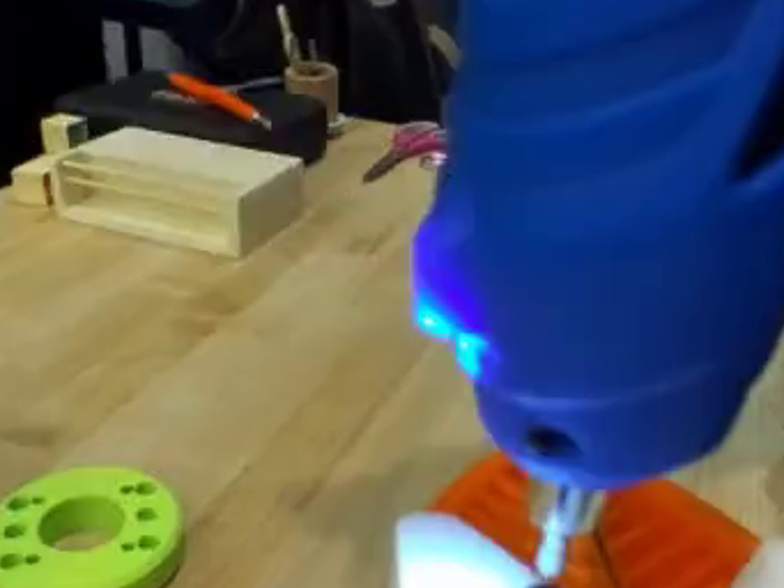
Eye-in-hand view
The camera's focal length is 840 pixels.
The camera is 28.1 centimeters above the tabletop.
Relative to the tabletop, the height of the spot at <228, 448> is 0.0 centimeters.
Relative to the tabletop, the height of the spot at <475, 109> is 25.8 centimeters.
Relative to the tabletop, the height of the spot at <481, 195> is 25.0 centimeters.
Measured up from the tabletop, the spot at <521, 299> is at 23.9 centimeters.
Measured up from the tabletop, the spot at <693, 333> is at 23.8 centimeters.
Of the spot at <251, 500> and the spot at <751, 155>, the spot at <751, 155> is higher.
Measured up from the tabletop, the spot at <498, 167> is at 25.3 centimeters.
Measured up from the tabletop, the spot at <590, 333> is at 23.7 centimeters.
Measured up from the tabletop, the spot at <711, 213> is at 25.2 centimeters.
